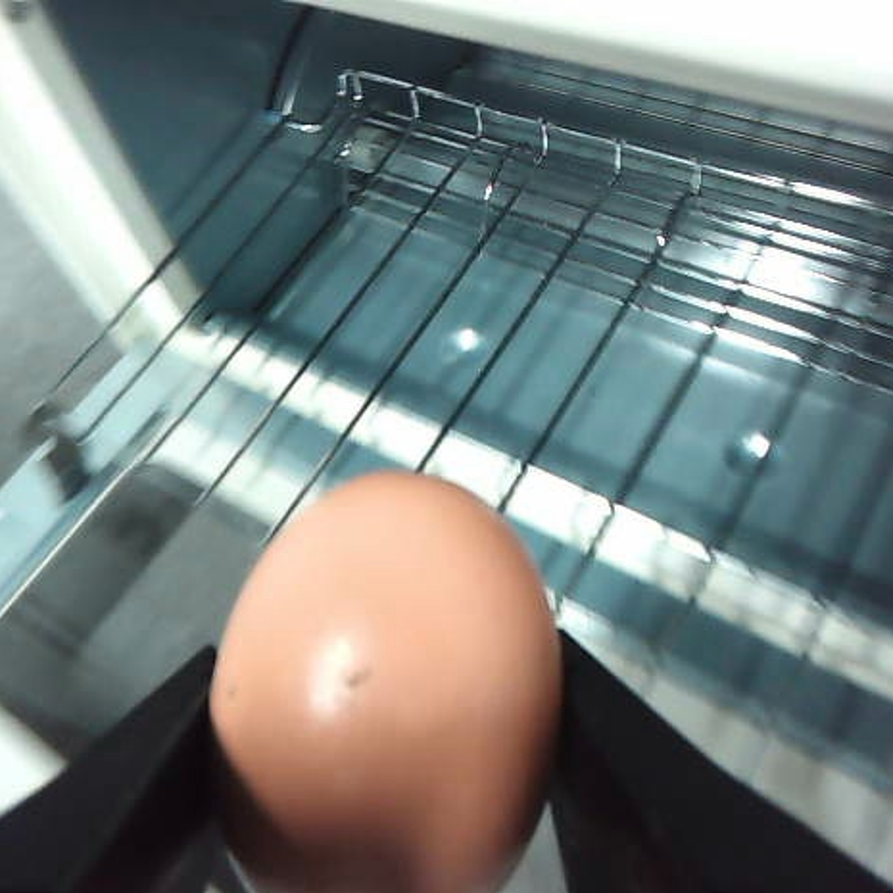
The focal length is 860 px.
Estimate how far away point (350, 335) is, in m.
0.321
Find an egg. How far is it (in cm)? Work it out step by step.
Location: (388, 676)
Edge pixels: (212, 697), (559, 697)
Span in the image = 559 − 212 = 347 px
True span ≈ 3.8 cm
Distance from the camera = focal length × true span ÷ span in the image = 860 × 3.8 ÷ 347 = 9.4 cm
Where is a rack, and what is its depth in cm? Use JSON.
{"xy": [807, 289], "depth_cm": 29.1}
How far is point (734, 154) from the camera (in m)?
0.323
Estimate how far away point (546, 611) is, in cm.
10.0
